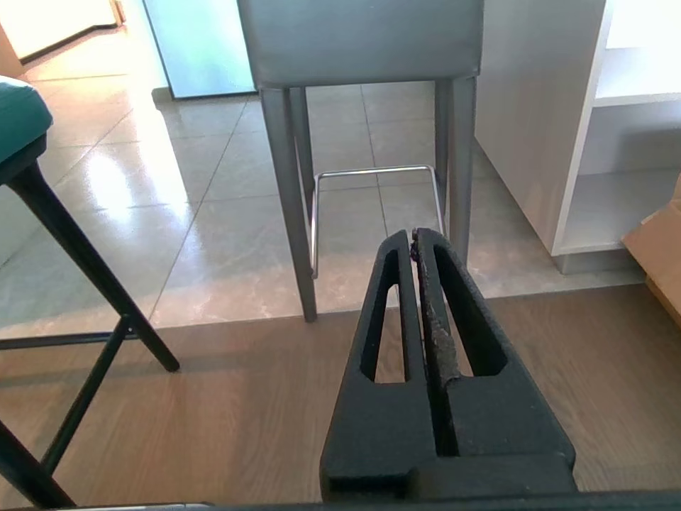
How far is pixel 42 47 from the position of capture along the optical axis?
3699 millimetres

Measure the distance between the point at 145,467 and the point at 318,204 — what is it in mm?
860

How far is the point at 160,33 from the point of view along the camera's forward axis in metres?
2.34

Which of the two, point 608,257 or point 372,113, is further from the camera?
point 372,113

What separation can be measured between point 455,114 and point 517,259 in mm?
539

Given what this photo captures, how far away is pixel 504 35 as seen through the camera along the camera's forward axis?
1.20 metres

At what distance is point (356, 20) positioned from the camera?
2.306 ft

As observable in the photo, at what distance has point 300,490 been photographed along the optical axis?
0.77 meters

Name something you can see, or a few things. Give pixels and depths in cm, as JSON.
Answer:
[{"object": "grey stool", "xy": [361, 43], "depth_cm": 72.2}]

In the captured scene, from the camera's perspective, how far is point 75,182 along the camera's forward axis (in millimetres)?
1823

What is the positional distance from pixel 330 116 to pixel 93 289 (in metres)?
1.32

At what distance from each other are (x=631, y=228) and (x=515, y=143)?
1.187 feet

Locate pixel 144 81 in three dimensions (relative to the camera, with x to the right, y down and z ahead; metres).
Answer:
(-1.185, -1.057, 2.873)

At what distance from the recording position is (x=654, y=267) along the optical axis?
86.6 cm

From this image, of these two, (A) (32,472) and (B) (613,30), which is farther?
(B) (613,30)

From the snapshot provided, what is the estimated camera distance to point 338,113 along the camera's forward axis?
7.170 ft

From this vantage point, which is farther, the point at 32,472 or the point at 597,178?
the point at 597,178

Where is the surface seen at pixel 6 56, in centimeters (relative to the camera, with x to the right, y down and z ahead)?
(-214.2, -128.2, 310.5)
